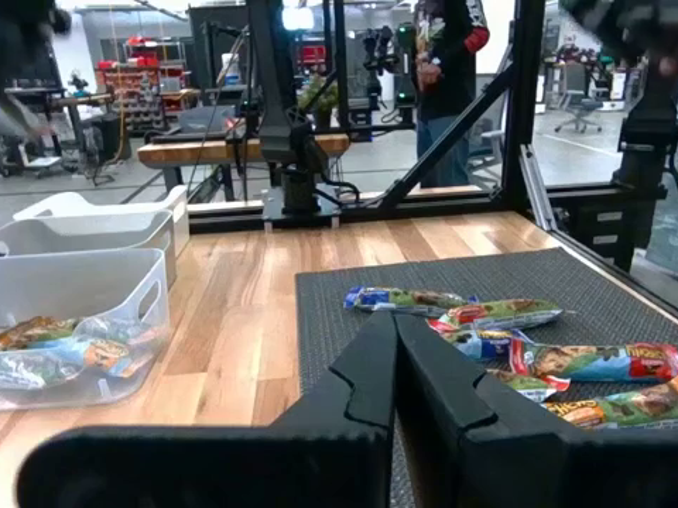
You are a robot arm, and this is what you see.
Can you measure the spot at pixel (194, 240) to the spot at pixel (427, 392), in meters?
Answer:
Approximately 0.720 meters.
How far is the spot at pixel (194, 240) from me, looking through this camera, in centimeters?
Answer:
The spot at pixel (194, 240) sits about 74.8 centimeters away.
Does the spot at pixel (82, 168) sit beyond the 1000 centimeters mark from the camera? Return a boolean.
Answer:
False
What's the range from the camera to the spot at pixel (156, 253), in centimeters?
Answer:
45.7 centimeters, roughly.
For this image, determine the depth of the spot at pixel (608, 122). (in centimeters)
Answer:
Approximately 415.6 centimeters.
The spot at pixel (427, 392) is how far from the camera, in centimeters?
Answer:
Around 7.3 centimeters.
